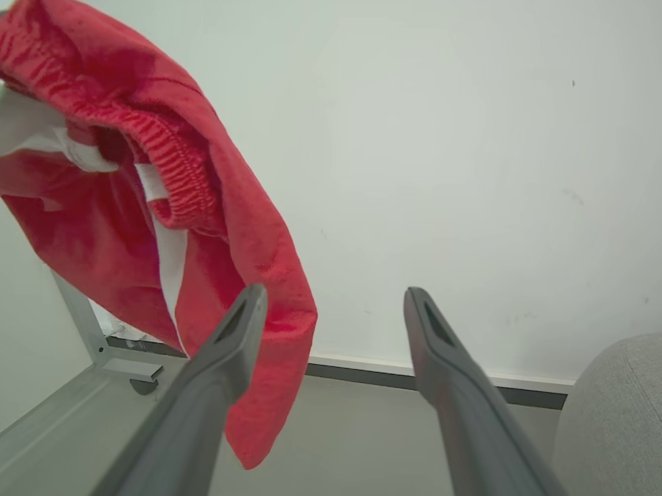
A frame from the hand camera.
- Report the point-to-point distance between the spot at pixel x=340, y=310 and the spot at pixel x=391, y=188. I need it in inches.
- 11.3 inches
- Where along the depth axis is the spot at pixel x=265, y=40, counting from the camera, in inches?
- 24.1 inches
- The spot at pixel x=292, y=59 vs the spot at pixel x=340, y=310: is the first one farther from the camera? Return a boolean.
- false
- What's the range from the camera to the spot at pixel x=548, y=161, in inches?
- 20.9 inches
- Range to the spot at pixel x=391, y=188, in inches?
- 24.7 inches
